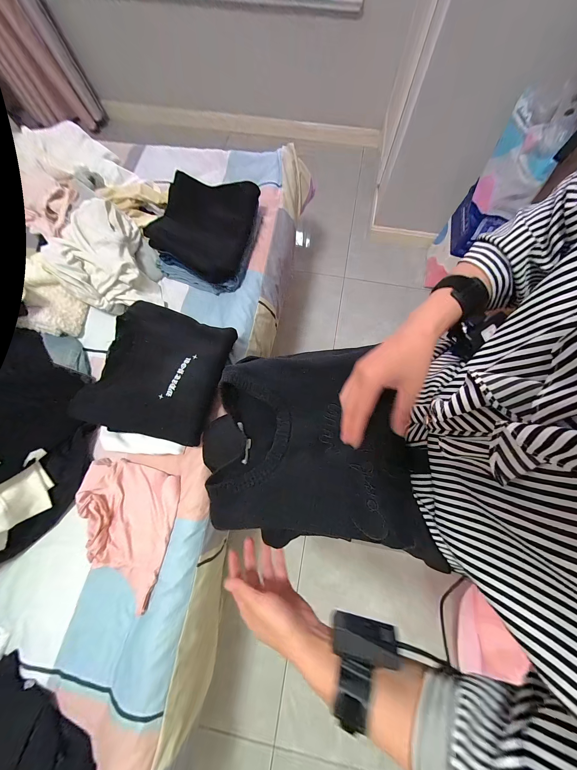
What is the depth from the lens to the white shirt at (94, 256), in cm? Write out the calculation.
Edges: (73, 210), (157, 293)
Actual span parallel to the image plane ≈ 31.3 cm
Span in the image = sqrt((157 - 73)^2 + (293 - 210)^2) = 118 px
Focal length ≈ 250 px
Depth = focal length * actual span / span in the image = 250 * 31.3 / 118 = 66.3 cm
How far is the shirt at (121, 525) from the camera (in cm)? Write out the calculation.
Edges: (180, 482), (136, 609)
Actual span parallel to the image plane ≈ 27.0 cm
Span in the image = sqrt((180 - 136)^2 + (609 - 482)^2) = 134 px
Depth = focal length * actual span / span in the image = 250 * 27.0 / 134 = 50.4 cm
